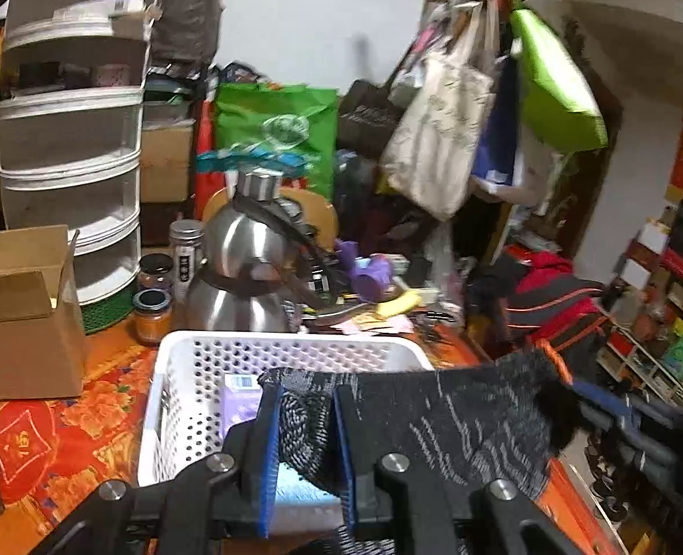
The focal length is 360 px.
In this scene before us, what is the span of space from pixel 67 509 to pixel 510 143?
99.7 cm

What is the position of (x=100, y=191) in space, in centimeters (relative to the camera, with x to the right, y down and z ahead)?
(-33.1, -12.7, 39.9)

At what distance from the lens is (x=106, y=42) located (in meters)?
0.309

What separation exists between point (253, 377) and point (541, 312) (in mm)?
753

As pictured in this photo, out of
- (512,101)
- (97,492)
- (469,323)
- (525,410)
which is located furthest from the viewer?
(469,323)

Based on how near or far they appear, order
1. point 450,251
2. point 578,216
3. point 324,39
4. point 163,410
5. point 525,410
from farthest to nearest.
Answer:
point 578,216 → point 324,39 → point 450,251 → point 163,410 → point 525,410

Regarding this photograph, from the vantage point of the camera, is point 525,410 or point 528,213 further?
point 528,213

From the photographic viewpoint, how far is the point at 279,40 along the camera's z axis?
109.7 centimetres

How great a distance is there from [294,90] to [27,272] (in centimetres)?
88.1

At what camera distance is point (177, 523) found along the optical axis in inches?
2.04

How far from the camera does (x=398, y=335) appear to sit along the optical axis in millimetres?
669

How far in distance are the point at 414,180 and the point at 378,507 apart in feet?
2.825

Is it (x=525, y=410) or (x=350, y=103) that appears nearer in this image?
(x=525, y=410)

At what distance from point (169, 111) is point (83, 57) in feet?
1.404

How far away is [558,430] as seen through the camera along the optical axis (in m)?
0.148

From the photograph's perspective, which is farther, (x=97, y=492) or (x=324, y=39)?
(x=324, y=39)

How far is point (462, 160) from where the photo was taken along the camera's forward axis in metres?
0.786

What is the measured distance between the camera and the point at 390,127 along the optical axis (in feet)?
3.822

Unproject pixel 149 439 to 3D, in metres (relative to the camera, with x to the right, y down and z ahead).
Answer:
(-0.155, 0.131, 0.235)

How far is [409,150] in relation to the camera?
0.821m

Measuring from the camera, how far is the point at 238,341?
0.383 m

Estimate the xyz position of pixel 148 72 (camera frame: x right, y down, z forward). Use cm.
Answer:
(-47.0, -53.4, 68.9)

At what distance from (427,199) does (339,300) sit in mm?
383
